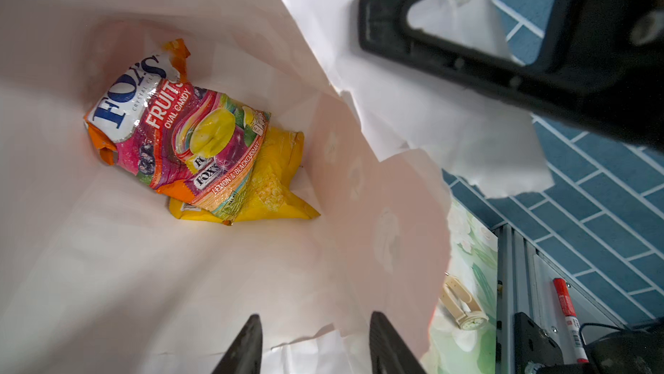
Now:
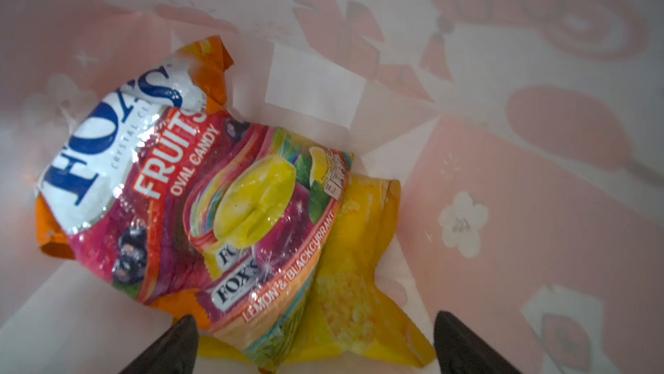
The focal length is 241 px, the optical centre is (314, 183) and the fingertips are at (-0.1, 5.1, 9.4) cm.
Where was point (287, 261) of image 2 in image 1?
[234, 164]
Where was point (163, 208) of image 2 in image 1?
[161, 134]
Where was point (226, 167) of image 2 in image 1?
[195, 113]
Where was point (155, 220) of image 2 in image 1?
[158, 140]
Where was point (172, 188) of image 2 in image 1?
[165, 123]
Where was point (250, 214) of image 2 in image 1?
[210, 141]
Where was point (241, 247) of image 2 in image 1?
[207, 157]
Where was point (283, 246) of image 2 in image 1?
[231, 157]
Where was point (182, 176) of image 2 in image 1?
[170, 117]
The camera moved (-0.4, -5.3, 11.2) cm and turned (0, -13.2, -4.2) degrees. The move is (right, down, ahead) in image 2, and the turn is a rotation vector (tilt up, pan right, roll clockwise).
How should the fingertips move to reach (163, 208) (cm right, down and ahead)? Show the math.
Match in image 1: (161, 134)
Lens distortion: small, but non-square pixels can throw off triangulation
Estimated depth ≈ 11.7 cm
Right of the camera = (x - centre x) * depth / focal length = (163 - 314) * 11.7 / 241 = -7.3 cm
Down from the camera = (y - centre y) * depth / focal length = (208 - 183) * 11.7 / 241 = 1.2 cm
From the fingertips = (right, down, depth) - fingertips = (-7.3, 1.2, 11.7) - (-0.1, 5.1, 9.4) = (-7.2, -3.9, 2.3) cm
Would closing now pinch that exact spot? no
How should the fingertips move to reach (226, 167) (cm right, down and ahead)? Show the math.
Match in image 1: (195, 113)
Lens distortion: small, but non-square pixels can throw off triangulation
Estimated depth ≈ 12.7 cm
Right of the camera = (x - centre x) * depth / focal length = (226 - 314) * 12.7 / 241 = -4.6 cm
Down from the camera = (y - centre y) * depth / focal length = (167 - 183) * 12.7 / 241 = -0.8 cm
From the fingertips = (right, down, depth) - fingertips = (-4.6, -0.8, 12.7) - (-0.1, 5.1, 9.4) = (-4.5, -5.9, 3.3) cm
Would closing now pinch that exact spot? no
